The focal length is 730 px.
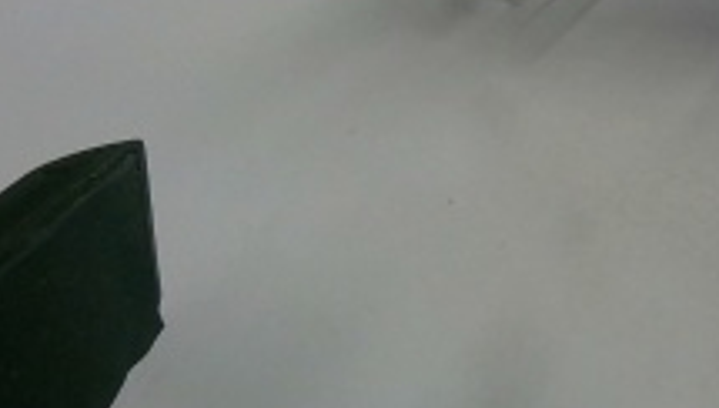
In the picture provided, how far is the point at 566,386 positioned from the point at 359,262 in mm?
74

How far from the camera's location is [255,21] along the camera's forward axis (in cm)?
31.1

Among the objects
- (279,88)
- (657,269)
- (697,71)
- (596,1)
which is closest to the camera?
(657,269)

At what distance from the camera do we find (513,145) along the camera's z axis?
0.28 metres

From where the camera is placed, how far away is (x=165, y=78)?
0.937 ft

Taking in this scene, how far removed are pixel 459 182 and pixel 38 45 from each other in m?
0.17

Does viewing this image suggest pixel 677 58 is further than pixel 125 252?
Yes

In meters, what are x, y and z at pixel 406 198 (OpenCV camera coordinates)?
(0.017, -0.002, 0.255)

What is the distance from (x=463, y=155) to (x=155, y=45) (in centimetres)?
13.2

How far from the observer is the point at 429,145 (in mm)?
272

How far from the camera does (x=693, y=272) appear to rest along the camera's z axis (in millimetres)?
243

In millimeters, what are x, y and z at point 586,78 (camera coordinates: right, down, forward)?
(99, -54, 305)

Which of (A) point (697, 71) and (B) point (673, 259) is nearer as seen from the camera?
(B) point (673, 259)

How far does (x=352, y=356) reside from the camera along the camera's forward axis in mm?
217

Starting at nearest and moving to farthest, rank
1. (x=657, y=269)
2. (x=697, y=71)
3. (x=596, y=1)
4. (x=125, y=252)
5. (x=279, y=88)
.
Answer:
(x=125, y=252), (x=657, y=269), (x=279, y=88), (x=697, y=71), (x=596, y=1)

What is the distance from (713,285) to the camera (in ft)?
0.79

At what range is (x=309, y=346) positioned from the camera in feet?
0.71

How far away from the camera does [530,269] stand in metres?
0.24

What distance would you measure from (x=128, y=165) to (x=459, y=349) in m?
0.15

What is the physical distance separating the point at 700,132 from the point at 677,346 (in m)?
0.11

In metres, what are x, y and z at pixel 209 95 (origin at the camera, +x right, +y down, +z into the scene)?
(-0.056, -0.042, 0.281)

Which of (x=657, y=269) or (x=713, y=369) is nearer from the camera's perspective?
(x=713, y=369)

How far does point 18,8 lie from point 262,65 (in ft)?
0.34
